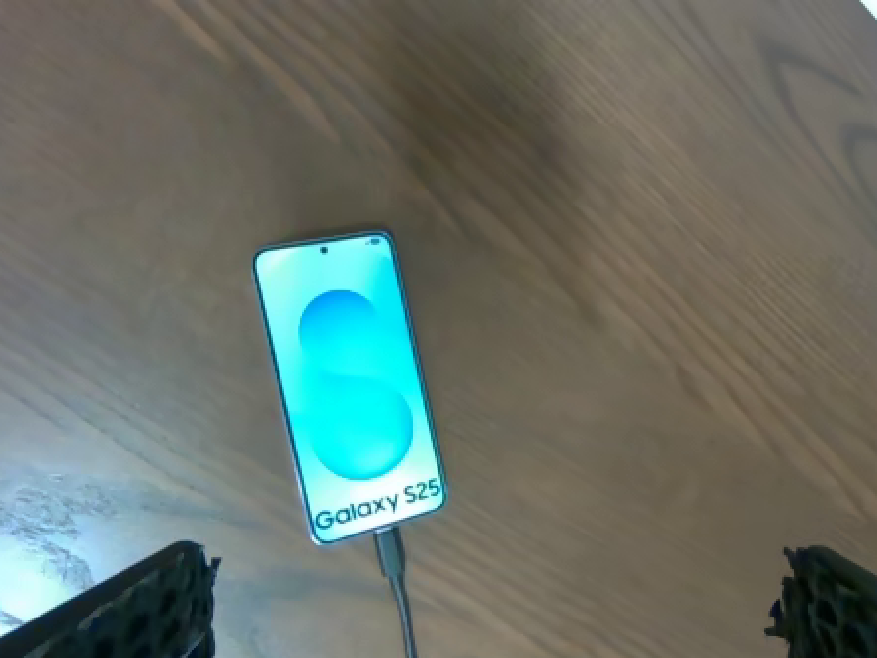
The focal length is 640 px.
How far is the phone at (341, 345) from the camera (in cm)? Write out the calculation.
Real span: about 14.5 cm
Endpoints: (318, 240), (382, 529)
Span in pixels = sqrt((382 - 318)^2 + (529 - 240)^2) = 296 px
Distance = focal length * real span / span in pixels = 640 * 14.5 / 296 = 31.4 cm
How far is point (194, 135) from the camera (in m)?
0.297
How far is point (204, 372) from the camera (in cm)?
29.5
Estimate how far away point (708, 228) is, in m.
0.421
